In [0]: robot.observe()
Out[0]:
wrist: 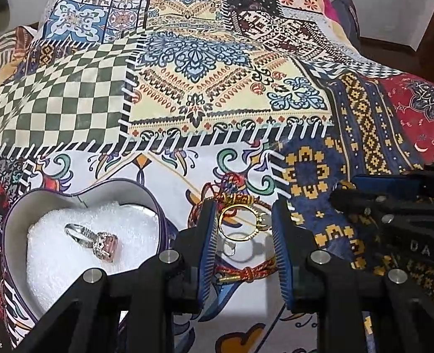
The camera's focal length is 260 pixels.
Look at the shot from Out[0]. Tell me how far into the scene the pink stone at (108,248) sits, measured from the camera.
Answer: approx. 0.121 metres
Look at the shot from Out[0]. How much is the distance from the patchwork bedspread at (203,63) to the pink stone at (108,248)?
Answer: approx. 0.172 metres
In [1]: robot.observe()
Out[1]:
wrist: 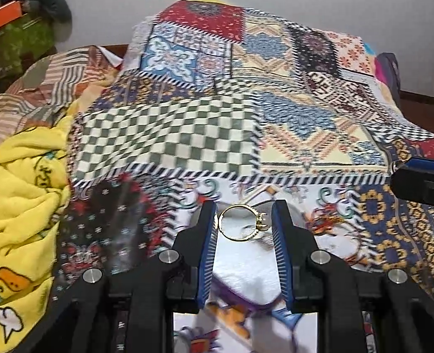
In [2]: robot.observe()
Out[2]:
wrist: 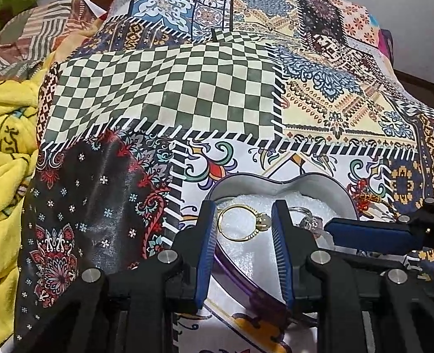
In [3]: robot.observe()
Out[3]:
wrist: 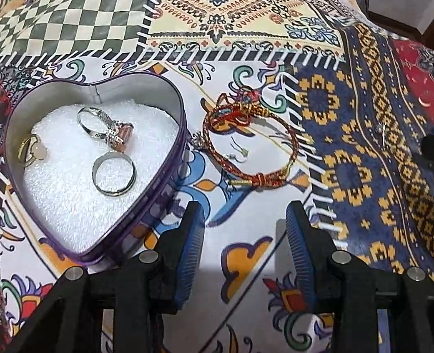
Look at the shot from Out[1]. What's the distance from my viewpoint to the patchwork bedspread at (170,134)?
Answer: approx. 0.286 metres
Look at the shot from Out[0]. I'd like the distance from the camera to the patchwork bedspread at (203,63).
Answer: approx. 0.213 metres
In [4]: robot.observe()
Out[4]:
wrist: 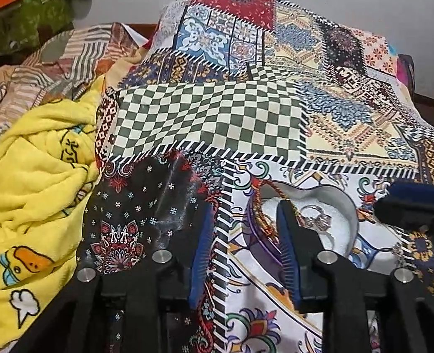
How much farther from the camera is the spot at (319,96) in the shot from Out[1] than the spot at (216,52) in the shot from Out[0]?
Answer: 0.308 metres
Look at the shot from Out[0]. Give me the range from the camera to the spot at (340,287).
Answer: approx. 0.064 metres
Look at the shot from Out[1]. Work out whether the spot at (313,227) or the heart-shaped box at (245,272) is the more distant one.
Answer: the spot at (313,227)
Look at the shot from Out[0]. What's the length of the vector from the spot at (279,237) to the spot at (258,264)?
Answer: approx. 0.059 metres
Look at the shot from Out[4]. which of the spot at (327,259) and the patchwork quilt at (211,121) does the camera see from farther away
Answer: the patchwork quilt at (211,121)
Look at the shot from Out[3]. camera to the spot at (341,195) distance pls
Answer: approx. 0.148 metres
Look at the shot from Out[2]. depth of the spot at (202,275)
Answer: approx. 0.080 metres
